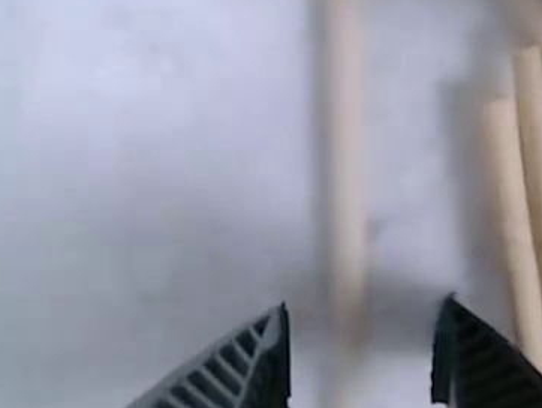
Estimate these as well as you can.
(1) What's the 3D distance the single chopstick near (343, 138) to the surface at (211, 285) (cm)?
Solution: 3.8
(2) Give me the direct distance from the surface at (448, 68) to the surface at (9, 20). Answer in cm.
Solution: 7.3
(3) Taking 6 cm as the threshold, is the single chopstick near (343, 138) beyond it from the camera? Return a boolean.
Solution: True
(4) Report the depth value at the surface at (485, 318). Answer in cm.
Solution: 12.9
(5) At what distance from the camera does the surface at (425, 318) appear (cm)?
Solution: 12.9
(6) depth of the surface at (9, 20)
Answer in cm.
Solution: 11.5
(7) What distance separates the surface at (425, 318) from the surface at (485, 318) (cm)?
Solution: 1.2
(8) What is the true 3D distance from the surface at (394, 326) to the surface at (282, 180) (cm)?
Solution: 3.7
